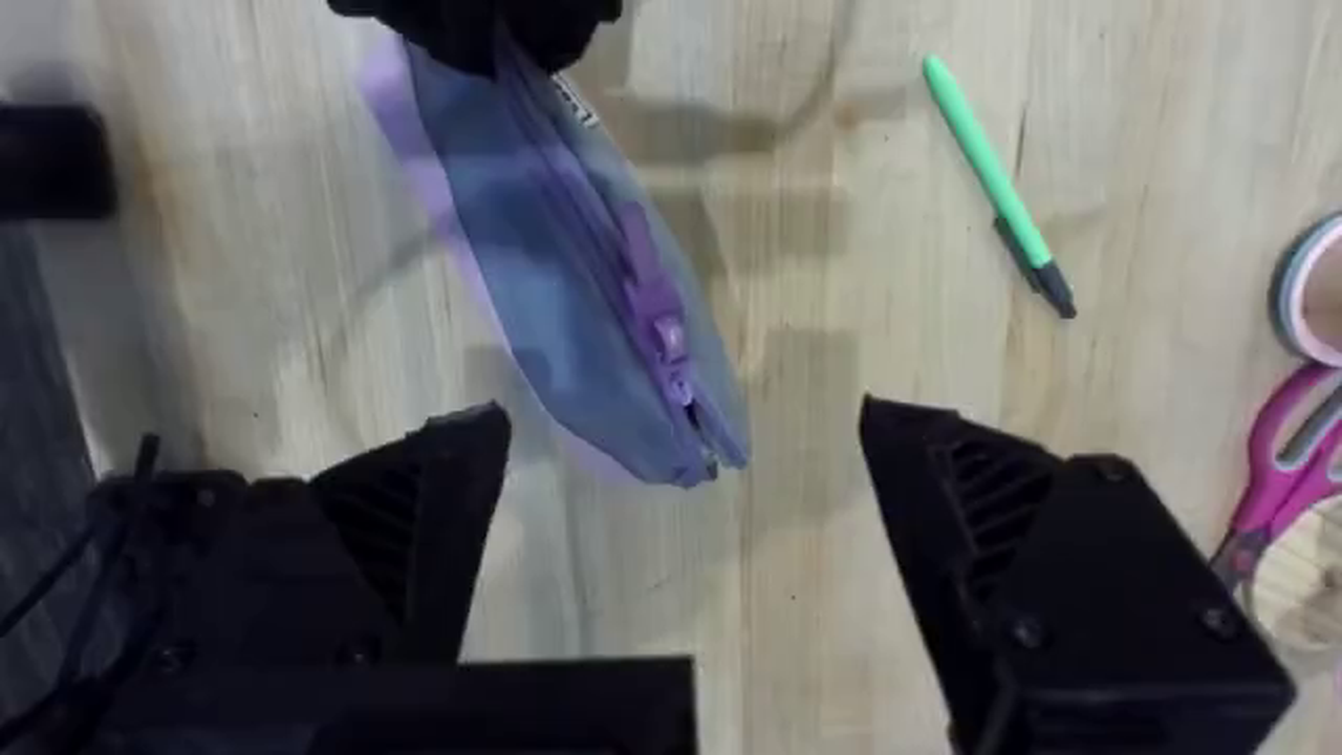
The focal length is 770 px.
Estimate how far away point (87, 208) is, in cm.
32.9
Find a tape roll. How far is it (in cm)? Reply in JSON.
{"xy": [1309, 284], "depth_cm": 37.6}
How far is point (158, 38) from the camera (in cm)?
32.0
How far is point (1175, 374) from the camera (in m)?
0.401
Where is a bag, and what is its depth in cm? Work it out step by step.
Location: (563, 269)
Edges: (457, 72), (705, 481)
Span in the image = sqrt((705 - 457)^2 + (481 - 72)^2) = 478 px
Physical span: about 17.4 cm
Depth = focal length * physical span / span in the image = 770 * 17.4 / 478 = 28.0 cm
